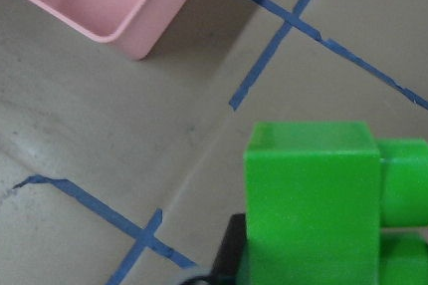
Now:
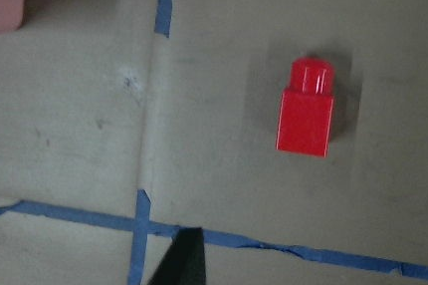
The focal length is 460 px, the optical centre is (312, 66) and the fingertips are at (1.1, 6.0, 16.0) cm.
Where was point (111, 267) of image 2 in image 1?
[103, 263]
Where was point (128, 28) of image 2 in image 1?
[212, 93]
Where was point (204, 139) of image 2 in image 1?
[224, 190]
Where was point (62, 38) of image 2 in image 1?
[164, 80]
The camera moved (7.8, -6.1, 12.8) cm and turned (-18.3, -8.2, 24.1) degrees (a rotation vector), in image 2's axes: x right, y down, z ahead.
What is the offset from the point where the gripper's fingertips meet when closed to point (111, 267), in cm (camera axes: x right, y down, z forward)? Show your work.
Match in image 1: (103, 263)
Lens distortion: small
Without the rotation = (103, 263) rotated by (18.3, 8.2, -24.1) degrees = (248, 149)
Shift in x = 248 − 111 = 137 px
Pixels from centre = 248 − 312 = -64 px
Depth = (focal length × move right − pixels from centre × move ahead) / shift = (460 × 7.8 − (-64) × 12.8) / 137 = (3588 − (-819.2)) / 137 = 4407.2 / 137 = 32.2 cm
Right of the camera = (x − centre x) × depth / focal length = (111 − 312) × 32.2 / 460 = -14.1 cm
Down from the camera = (y − centre y) × depth / focal length = (267 − 66) × 32.2 / 460 = 14.1 cm
Offset = (right, down, depth) − fingertips = (-14.1, 14.1, 32.2) − (1.1, 6.0, 16.0) = (-15.2, 8.1, 16.2) cm
Between the fingers? no
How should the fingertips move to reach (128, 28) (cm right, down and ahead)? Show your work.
Match in image 1: (212, 93)
Lens distortion: small
Without the rotation = (212, 93) rotated by (18.3, 8.2, -24.1) degrees = (265, -26)
Shift in x = 265 − 128 = 137 px
Pixels from centre = 265 − 312 = -47 px
Depth = (focal length × move right − pixels from centre × move ahead) / shift = (460 × 7.8 − (-47) × 12.8) / 137 = (3588 − (-601.6)) / 137 = 4189.6 / 137 = 30.6 cm
Right of the camera = (x − centre x) × depth / focal length = (128 − 312) × 30.6 / 460 = -12.2 cm
Down from the camera = (y − centre y) × depth / focal length = (28 − 66) × 30.6 / 460 = -2.5 cm
Offset = (right, down, depth) − fingertips = (-12.2, -2.5, 30.6) − (1.1, 6.0, 16.0) = (-13.3, -8.5, 14.6) cm
Between the fingers? no
